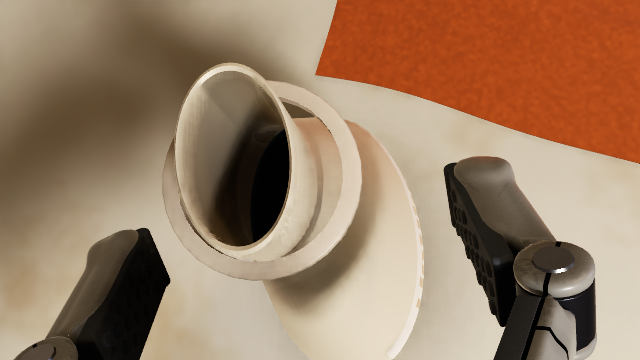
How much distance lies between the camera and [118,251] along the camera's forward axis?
0.128m

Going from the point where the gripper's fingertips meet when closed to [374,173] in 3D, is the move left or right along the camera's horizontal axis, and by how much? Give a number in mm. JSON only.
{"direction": "right", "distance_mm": 19}

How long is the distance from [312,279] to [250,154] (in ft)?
0.105

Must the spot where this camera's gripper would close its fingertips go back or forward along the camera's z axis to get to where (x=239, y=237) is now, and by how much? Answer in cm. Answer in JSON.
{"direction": "back", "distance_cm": 2.4}

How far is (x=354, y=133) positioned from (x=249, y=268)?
9.7 cm

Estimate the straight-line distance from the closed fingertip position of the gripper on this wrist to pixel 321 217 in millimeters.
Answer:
19

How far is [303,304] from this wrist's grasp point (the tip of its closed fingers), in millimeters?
15

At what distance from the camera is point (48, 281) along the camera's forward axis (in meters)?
0.359

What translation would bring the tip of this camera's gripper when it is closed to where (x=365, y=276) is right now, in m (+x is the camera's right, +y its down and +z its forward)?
(0.015, 0.009, 0.020)

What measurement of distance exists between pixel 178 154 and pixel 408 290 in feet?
0.424

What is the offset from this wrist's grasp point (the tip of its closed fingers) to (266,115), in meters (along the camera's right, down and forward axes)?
(-0.006, -0.026, -0.018)

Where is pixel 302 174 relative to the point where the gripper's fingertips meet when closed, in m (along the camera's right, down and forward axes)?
(0.002, -0.015, -0.038)

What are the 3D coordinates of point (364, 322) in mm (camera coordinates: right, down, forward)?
(12, 39, 167)

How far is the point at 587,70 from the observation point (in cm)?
33.9

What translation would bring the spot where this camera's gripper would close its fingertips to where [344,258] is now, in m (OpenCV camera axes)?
(0.009, 0.002, 0.002)

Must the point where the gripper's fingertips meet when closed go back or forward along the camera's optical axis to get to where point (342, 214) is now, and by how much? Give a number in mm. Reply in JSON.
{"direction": "back", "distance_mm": 30}

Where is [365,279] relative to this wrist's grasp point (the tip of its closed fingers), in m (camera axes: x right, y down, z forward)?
(0.015, 0.010, 0.021)

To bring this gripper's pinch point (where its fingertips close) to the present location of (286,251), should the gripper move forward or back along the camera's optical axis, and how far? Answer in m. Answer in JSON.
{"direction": "back", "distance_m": 0.031}

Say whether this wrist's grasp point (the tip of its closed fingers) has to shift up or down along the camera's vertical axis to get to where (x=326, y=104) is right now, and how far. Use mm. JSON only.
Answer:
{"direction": "up", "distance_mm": 27}

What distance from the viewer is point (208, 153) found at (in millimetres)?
100
